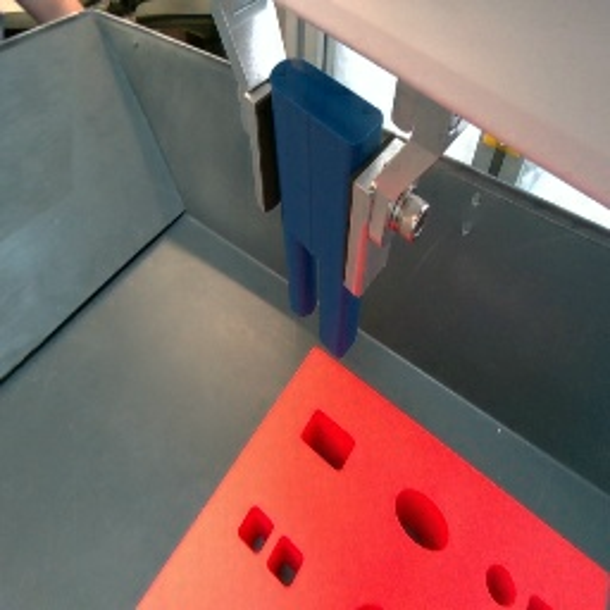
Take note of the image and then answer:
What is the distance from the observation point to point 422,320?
353 millimetres

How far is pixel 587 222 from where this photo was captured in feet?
0.857

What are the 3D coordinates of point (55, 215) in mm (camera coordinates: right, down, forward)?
(-260, -72, 395)

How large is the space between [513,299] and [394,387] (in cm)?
11.9

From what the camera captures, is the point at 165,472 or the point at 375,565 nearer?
the point at 375,565

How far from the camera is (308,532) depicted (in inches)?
9.59

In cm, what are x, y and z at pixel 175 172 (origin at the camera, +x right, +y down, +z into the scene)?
(-15.6, -12.6, 47.1)

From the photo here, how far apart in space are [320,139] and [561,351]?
280mm

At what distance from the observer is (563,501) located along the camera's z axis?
307 mm

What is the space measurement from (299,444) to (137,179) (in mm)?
326

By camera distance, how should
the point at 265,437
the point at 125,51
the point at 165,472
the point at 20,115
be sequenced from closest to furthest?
the point at 265,437
the point at 165,472
the point at 20,115
the point at 125,51

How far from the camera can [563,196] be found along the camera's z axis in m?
0.356

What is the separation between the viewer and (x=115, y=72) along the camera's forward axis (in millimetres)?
448

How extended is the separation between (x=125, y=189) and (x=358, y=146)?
40.6cm

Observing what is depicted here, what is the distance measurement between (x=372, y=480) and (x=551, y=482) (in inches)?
6.81

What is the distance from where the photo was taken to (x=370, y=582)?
22.9 centimetres

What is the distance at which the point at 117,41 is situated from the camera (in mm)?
437

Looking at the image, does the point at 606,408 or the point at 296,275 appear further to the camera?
the point at 606,408

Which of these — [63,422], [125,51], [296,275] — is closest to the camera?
[296,275]

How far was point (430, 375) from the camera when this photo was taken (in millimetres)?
366

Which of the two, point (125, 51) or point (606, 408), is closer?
point (606, 408)

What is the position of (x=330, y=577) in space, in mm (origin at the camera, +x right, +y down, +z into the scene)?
(20, 128, 230)

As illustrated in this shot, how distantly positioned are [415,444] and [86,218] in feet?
1.255
